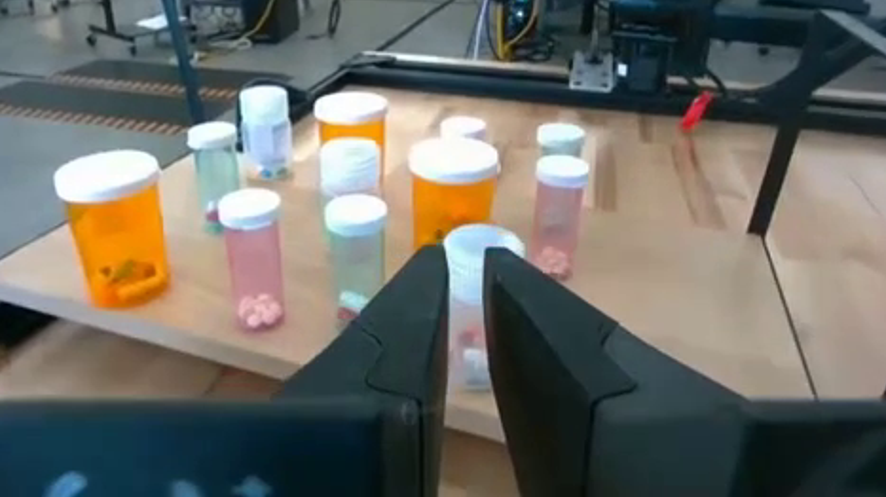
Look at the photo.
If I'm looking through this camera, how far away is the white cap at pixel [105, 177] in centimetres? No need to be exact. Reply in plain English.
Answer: Measured from the camera, the white cap at pixel [105, 177] is 31 centimeters away.
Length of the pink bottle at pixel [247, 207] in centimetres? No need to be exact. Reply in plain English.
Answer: The longest side of the pink bottle at pixel [247, 207] is approximately 7 centimeters.
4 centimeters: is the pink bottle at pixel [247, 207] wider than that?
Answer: No.
